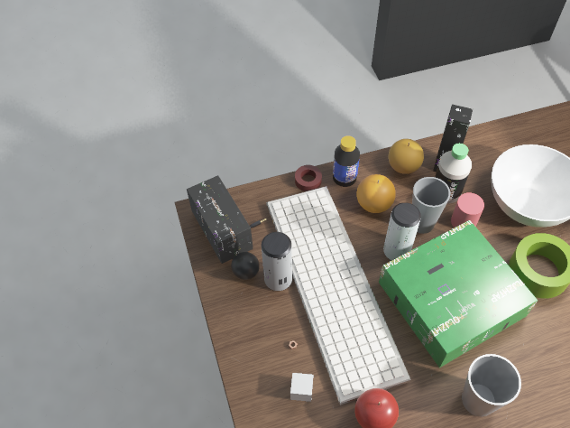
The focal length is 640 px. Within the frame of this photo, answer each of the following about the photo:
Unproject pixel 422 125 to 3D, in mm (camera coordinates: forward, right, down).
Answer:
(2482, 536, -346)

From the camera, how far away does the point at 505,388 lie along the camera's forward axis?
1041 mm

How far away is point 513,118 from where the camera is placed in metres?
1.435

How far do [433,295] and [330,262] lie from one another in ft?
0.682

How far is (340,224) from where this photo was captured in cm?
127.0

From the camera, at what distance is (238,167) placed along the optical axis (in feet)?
7.811

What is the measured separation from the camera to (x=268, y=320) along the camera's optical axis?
1.174 metres

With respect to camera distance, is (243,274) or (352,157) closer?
(243,274)

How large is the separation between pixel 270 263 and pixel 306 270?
11.9 cm

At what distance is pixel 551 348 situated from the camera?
1.133 metres

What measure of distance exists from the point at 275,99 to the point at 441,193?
1.446 metres

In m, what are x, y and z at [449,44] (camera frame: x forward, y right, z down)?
(2.562, 0.662, -0.680)

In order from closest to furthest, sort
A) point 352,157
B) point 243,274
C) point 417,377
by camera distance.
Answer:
1. point 417,377
2. point 243,274
3. point 352,157

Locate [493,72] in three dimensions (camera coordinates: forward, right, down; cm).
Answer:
(263.4, 86.6, -58.6)

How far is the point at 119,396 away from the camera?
6.277 feet

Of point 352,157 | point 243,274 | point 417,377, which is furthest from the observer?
point 352,157

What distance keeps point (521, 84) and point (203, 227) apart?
6.033 ft

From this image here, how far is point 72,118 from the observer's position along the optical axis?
8.283 ft

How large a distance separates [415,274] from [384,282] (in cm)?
6.5

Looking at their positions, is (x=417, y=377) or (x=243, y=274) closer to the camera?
(x=417, y=377)

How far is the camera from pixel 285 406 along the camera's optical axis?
108.6cm

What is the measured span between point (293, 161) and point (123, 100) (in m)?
0.743
